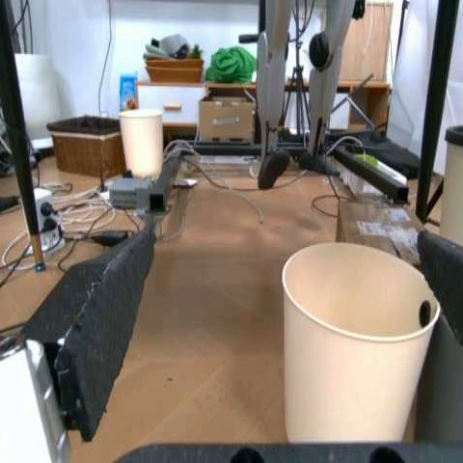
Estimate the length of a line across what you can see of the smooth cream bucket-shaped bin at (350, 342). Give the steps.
Actual span ≈ 19.7 cm
Edges: (284, 342), (429, 342)
Span in pixels = 429 - 284 = 145 px
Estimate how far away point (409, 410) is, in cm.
44.8
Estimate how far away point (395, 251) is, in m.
0.665
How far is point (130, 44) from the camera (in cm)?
236.0
